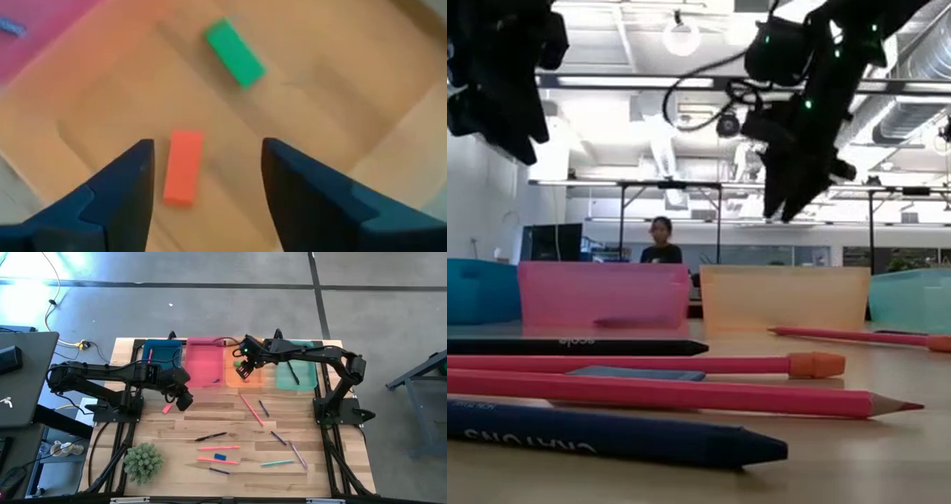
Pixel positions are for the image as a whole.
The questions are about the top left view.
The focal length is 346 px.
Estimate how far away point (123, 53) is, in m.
0.24
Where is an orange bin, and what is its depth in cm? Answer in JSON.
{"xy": [333, 104], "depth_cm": 23.9}
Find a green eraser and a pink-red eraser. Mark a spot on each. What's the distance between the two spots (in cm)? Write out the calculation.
Green eraser: at (235, 53), depth ≈ 23.6 cm
Pink-red eraser: at (182, 167), depth ≈ 22.7 cm
Difference across the image ≈ 8.4 cm
Depth difference = 23.6 - 22.7 = 0.9 cm
Distance = √(difference across the image² + depth difference²) = √(8.4² + 0.9²) = 8.4 cm
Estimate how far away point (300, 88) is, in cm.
24.1
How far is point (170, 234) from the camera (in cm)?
23.0
